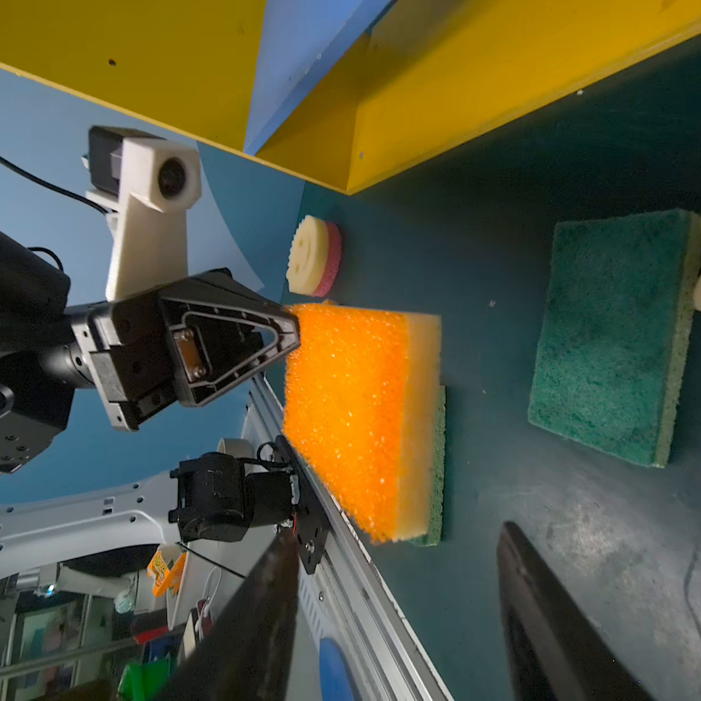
Compared with the orange-topped sponge located at (x=364, y=363), is the green-topped sponge located at (x=625, y=264) further right or left in the photo? Right
Against the green-topped sponge located at (x=625, y=264), is the orange-topped sponge located at (x=364, y=363) nearer to or farther from the camera? Reply closer or farther. Closer
